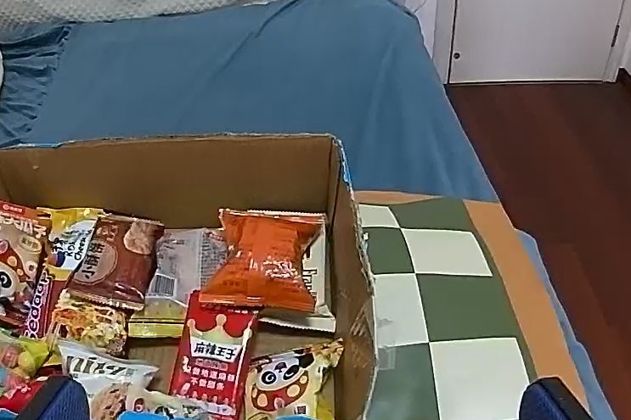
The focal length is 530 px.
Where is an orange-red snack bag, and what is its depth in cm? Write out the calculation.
Location: (265, 242)
Opposite edges: (259, 307), (266, 211)
Span in the image = √((266 - 259)² + (307 - 211)²) = 96 px
Real span ≈ 7.7 cm
Depth = focal length × real span / span in the image = 530 × 7.7 / 96 = 42.5 cm
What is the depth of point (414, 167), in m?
1.014
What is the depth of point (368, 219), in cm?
53.1
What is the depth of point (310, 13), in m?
1.491
